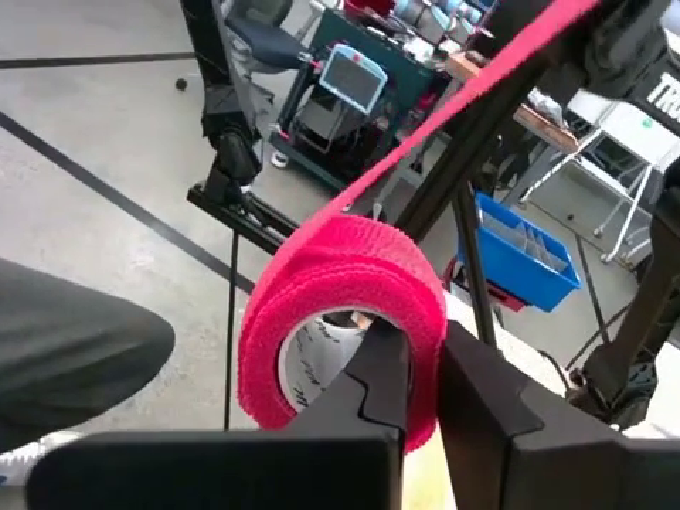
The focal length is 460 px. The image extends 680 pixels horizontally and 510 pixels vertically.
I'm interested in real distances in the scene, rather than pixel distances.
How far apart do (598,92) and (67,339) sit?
2.220ft

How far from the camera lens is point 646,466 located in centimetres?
3.3

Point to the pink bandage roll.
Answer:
(335, 306)

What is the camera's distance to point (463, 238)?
545 mm

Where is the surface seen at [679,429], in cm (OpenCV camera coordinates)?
(127.8, 66.0, 160.1)

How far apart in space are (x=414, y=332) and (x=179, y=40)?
146.73 inches

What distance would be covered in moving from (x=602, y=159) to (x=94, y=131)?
423.8cm

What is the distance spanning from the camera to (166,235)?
183.4cm

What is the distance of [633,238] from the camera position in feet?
14.208

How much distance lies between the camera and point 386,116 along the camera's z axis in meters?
2.425

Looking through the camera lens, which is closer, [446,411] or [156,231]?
[446,411]

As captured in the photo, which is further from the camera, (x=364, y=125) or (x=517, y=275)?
(x=364, y=125)

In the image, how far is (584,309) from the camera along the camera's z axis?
3156 mm

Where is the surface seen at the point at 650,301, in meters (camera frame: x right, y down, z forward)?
(0.348, 0.051, 0.481)

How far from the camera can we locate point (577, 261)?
3.789m

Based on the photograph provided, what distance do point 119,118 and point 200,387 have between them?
4.936 ft

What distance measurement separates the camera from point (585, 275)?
12.067 ft

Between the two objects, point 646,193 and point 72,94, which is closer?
point 72,94
